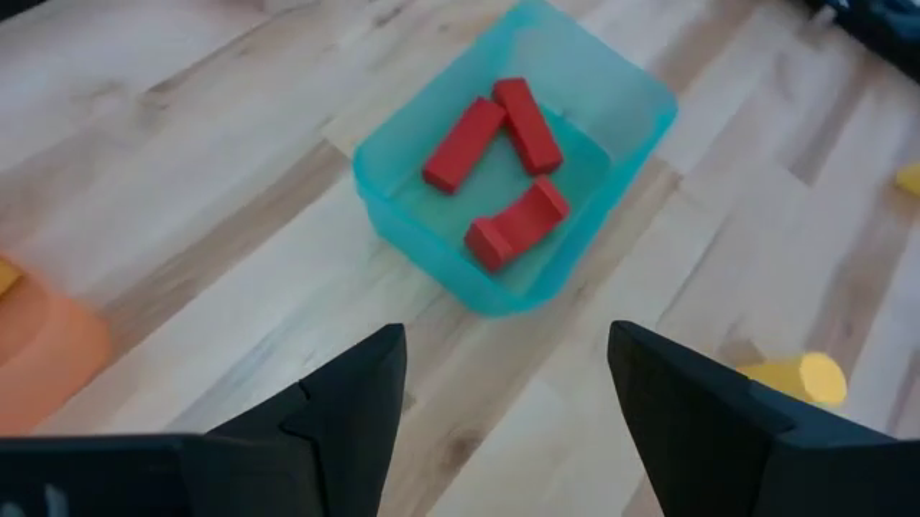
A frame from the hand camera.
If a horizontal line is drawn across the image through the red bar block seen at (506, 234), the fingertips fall below it.
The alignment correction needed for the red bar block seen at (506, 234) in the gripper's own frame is 1.6 centimetres right and 3.0 centimetres down.
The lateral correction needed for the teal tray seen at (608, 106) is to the right.
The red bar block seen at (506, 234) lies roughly 19.5 centimetres from the fingertips.
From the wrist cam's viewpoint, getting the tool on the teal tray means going up.
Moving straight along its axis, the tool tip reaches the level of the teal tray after 25.4 centimetres.
